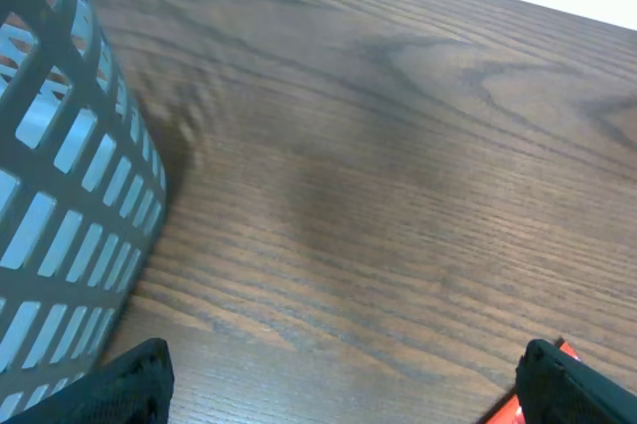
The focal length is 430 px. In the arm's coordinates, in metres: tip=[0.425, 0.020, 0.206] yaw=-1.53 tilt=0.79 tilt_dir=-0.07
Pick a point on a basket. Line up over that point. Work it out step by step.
Basket: at (43, 174)
Spot straight below the gripper: (309, 355)
Offset right in the image ≈ -0.097 m
Offset up in the image ≈ 0.057 m
Image right, in the arm's axes = (cos(yaw), sin(yaw)) = (cos(-1.53), sin(-1.53)) = (0.041, -0.999)
Image up, in the arm's axes = (-sin(yaw), cos(yaw)) = (0.999, 0.041)
Move = offset right · image right + offset up · image up = -0.097 · (0.041, -0.999) + 0.057 · (0.999, 0.041) = (0.053, 0.099) m
New position = tip + move = (0.425, 0.020) + (0.053, 0.099) = (0.478, 0.119) m
Distance to move = √(0.053² + 0.099²) = 0.112 m
Already lined up (within 0.02 m)? 0.112 ≥ 0.02, so no
